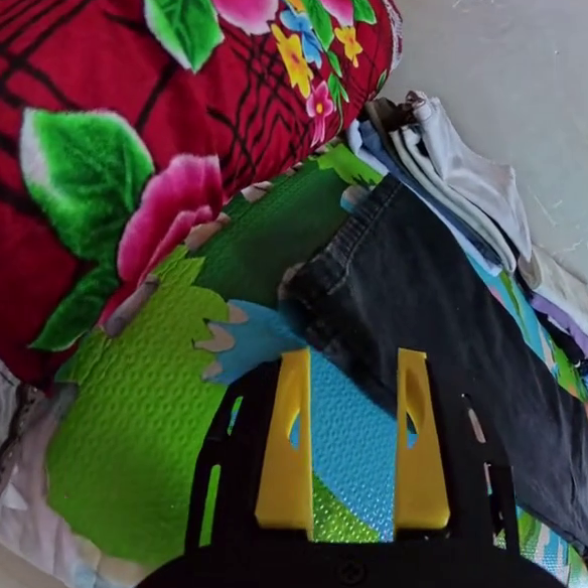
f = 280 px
<question>What is the distance between the camera and the spot at pixel (233,192)? Roughly is fine.</question>
<answer>Its depth is about 0.23 meters.</answer>
<question>Estimate the camera's range to the spot at pixel (285,164). Roughly is fine.</question>
<answer>Its depth is about 0.32 meters.</answer>
<question>i need the depth for the spot at pixel (349,520)
Roughly is fine.</question>
<answer>Roughly 0.19 meters.</answer>
<question>Which is closer: the spot at pixel (127,157), the spot at pixel (326,483)?</question>
<answer>the spot at pixel (127,157)</answer>
